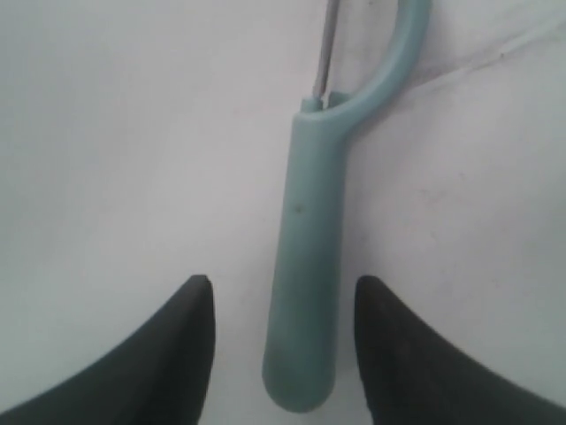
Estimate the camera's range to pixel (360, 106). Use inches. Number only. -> 4.9
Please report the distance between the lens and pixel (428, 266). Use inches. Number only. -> 5.9
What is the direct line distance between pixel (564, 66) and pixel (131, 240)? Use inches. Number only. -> 5.8
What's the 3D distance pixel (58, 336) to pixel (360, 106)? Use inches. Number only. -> 5.1
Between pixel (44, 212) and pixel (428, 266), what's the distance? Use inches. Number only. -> 5.1
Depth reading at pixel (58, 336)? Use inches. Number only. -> 6.1
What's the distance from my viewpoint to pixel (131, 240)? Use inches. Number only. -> 5.8
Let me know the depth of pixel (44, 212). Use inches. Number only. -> 5.7
